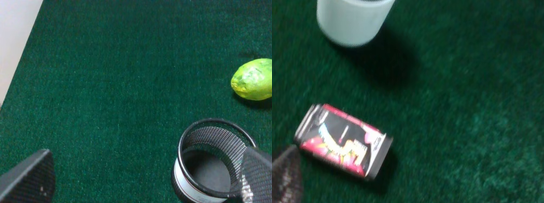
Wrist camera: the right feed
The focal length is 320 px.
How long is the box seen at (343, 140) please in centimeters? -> 7.8
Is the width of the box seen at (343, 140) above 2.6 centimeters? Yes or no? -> yes
